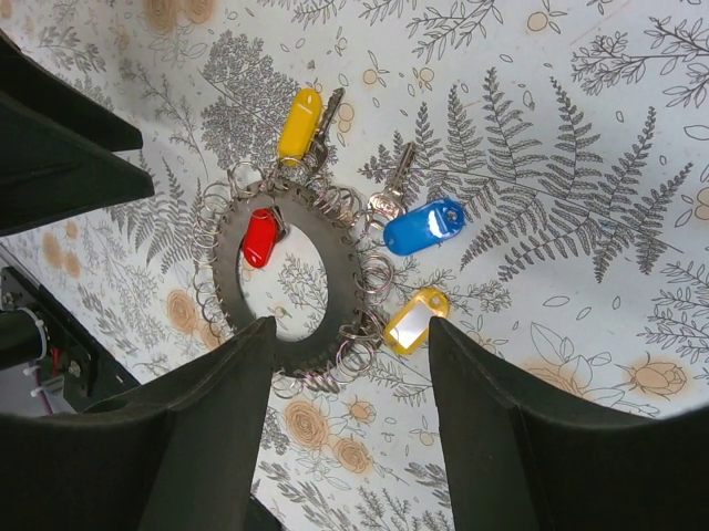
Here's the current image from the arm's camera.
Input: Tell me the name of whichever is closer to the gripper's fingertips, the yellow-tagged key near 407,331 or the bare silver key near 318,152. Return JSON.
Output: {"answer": "yellow-tagged key"}
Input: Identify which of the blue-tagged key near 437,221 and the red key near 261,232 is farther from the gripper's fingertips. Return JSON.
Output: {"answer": "red key"}
